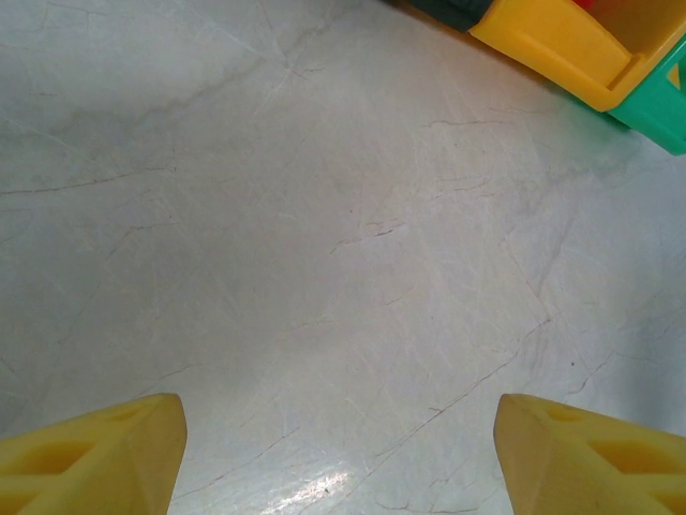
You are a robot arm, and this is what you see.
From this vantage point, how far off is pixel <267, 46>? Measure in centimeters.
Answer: 14.4 cm
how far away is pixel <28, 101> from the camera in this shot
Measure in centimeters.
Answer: 10.3 cm
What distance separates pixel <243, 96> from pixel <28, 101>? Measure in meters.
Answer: 0.059 m
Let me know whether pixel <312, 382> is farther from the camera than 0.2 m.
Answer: No
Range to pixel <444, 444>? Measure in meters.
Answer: 0.178 m
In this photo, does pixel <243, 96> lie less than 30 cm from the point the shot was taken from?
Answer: Yes
